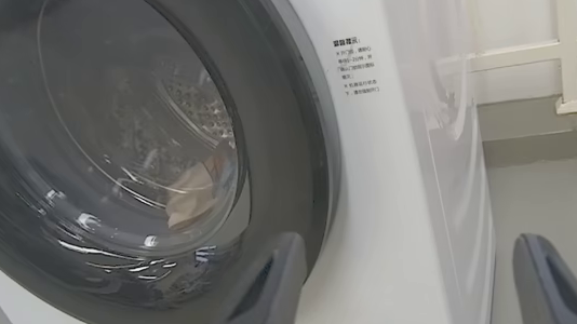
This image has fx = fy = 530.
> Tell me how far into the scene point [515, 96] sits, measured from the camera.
1.150 m
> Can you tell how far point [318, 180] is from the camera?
0.413 m
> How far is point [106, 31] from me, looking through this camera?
0.543 m
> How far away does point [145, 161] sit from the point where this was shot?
0.629 m
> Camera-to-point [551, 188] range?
0.976 m
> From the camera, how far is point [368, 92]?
0.399 m
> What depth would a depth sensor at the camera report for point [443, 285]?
0.458 m
